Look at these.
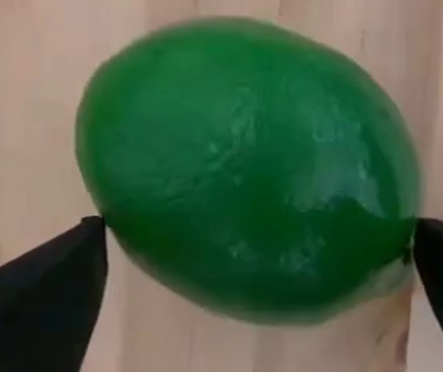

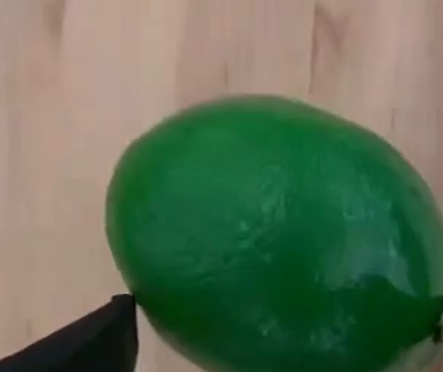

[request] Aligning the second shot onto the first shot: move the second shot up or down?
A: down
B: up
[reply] B
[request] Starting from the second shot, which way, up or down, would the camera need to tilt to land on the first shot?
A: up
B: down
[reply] B
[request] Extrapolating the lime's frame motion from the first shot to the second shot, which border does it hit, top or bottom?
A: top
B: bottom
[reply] B
